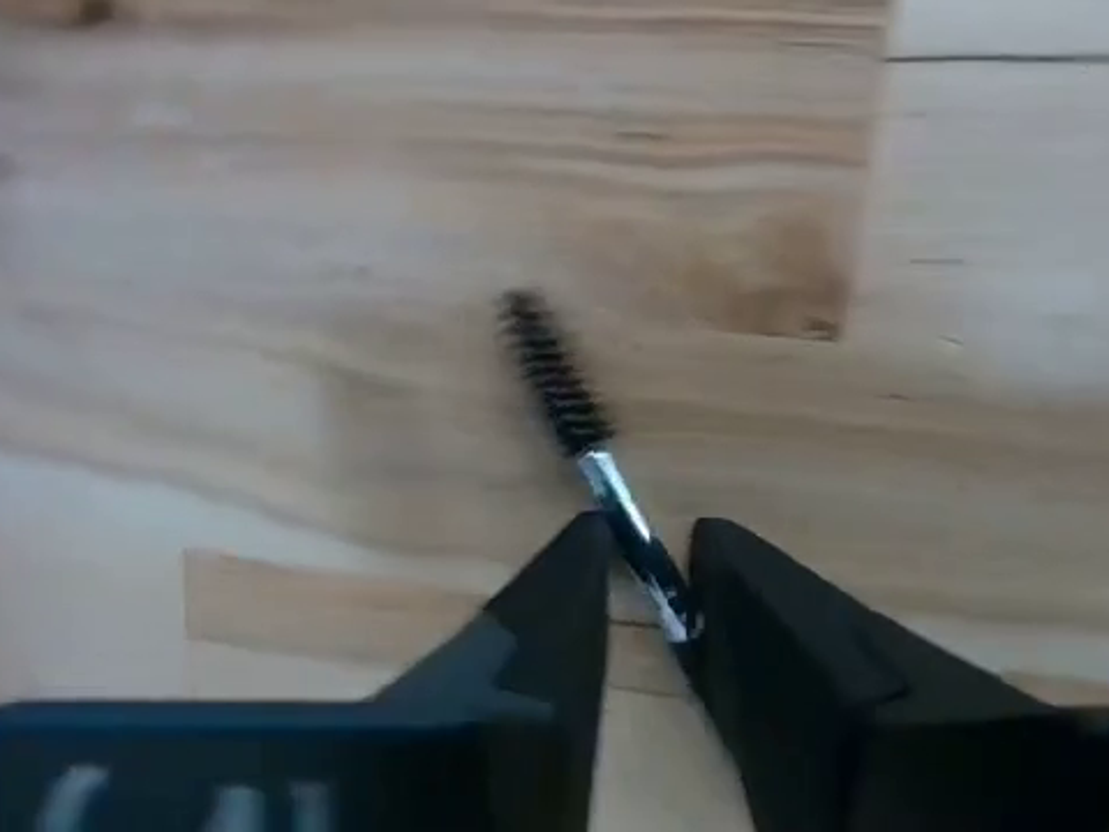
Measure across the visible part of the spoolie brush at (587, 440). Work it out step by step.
Physical size ≈ 5.2 cm
Edge pixels: (509, 292), (692, 639)
Apparent size = √((692 − 509)² + (639 − 292)²) = 392 px
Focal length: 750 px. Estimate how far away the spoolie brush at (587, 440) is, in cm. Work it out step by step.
Distance from the camera = focal length × physical size / apparent size = 750 × 5.2 / 392 = 9.9 cm
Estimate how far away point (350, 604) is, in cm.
11.1
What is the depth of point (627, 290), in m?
0.095
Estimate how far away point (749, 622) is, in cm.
8.1
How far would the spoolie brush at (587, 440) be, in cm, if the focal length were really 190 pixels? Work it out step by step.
Distance from the camera = focal length × physical size / apparent size = 190 × 5.2 / 392 = 2.5 cm
